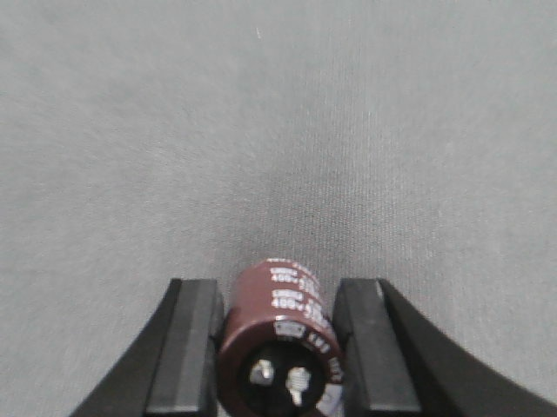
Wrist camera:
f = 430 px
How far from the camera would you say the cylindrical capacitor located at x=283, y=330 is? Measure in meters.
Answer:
0.097
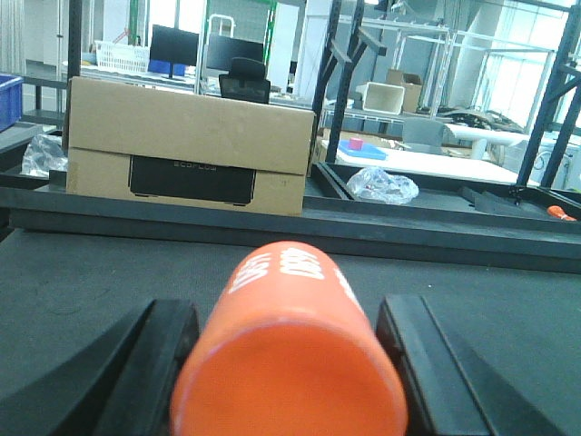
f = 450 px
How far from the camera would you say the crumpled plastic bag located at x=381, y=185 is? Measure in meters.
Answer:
1.687
